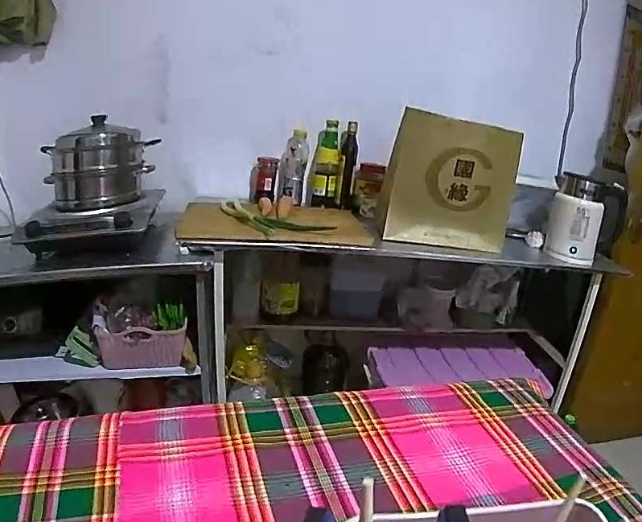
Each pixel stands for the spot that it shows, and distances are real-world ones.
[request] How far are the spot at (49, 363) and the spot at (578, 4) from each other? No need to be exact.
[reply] roughly 1.9 m
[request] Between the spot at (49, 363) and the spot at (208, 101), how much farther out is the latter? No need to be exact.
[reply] roughly 0.3 m
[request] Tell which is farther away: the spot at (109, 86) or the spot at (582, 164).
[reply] the spot at (582, 164)
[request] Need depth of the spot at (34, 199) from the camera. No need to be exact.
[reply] roughly 1.4 m
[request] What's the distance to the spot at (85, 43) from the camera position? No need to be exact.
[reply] roughly 1.3 m
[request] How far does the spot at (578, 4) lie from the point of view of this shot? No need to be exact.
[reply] roughly 1.4 m
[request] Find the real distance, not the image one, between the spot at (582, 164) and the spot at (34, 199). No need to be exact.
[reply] roughly 1.8 m
